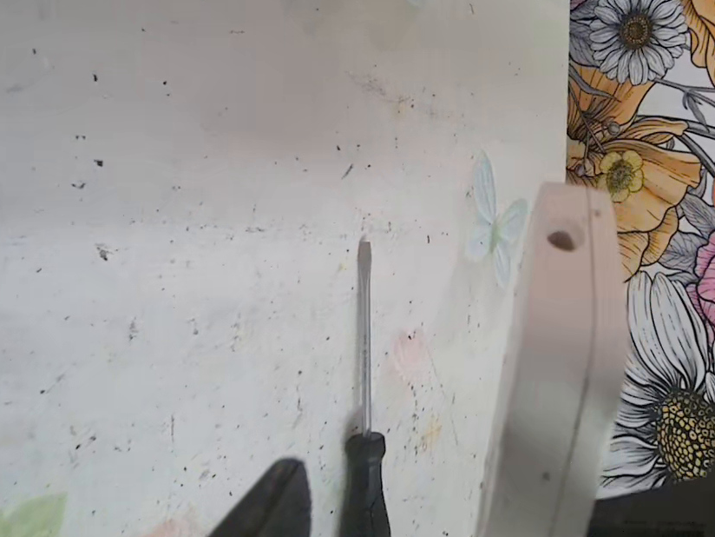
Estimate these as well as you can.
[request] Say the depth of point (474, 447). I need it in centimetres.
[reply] 47.7 centimetres
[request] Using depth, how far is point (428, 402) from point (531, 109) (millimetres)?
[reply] 270 millimetres
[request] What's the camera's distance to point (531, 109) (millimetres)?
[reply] 523 millimetres
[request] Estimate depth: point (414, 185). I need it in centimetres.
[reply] 38.9 centimetres
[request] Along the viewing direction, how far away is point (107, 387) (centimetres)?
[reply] 25.6 centimetres
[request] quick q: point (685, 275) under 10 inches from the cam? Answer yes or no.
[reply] no
